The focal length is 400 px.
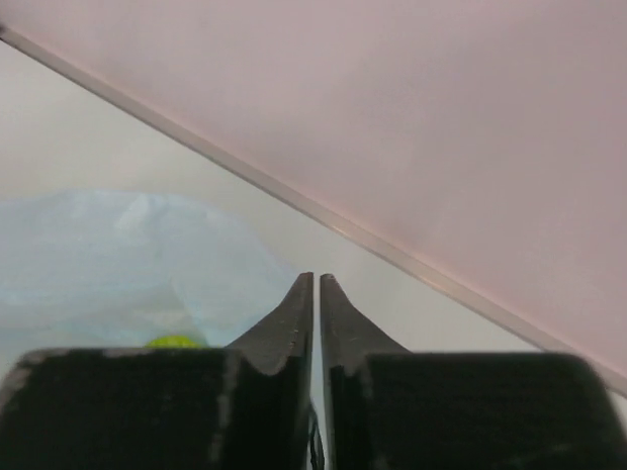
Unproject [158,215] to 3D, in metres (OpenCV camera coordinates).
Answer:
(-0.199, -0.025, 0.511)

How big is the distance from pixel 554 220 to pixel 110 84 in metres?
0.627

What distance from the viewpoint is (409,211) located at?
1.621 ft

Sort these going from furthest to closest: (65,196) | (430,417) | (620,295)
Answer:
(65,196)
(620,295)
(430,417)

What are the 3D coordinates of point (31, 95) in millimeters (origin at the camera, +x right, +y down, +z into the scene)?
(-403, -200, 571)

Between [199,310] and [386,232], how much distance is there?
26.1 centimetres

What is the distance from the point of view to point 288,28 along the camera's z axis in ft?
1.287

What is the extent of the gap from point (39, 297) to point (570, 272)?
1.905 ft

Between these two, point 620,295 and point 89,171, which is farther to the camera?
point 89,171

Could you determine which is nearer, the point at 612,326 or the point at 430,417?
the point at 430,417

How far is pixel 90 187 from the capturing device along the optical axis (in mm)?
515

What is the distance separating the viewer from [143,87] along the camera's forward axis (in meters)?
0.575

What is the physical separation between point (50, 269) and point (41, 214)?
7.9 centimetres

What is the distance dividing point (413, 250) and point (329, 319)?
0.460 meters

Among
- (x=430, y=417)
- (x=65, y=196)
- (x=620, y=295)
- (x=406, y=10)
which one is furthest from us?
(x=65, y=196)

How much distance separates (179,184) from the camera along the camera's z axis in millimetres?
547

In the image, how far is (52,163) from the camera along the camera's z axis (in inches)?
20.51

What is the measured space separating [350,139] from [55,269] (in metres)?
0.364

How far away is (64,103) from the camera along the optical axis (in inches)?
22.73

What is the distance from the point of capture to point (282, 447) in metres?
0.062

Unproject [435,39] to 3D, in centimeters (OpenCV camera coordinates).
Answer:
(10.2, -16.4, 33.2)

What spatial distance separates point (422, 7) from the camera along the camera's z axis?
1.048 feet
